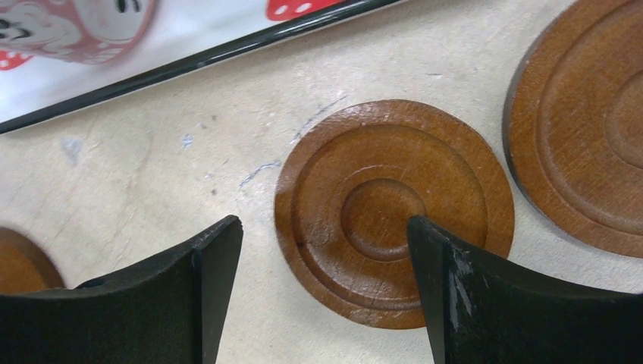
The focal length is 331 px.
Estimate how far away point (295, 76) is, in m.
0.16
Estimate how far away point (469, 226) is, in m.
0.14
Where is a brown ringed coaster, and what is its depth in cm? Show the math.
Location: (390, 209)
Endpoints: (301, 283), (478, 135)
Size in pixels = √((478 − 301)² + (283 − 135)²) = 231 px
Physical size ≈ 10.7 cm
Distance = focal length × physical size ÷ size in pixels = 331 × 10.7 ÷ 231 = 15.3 cm
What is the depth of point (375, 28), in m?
0.15
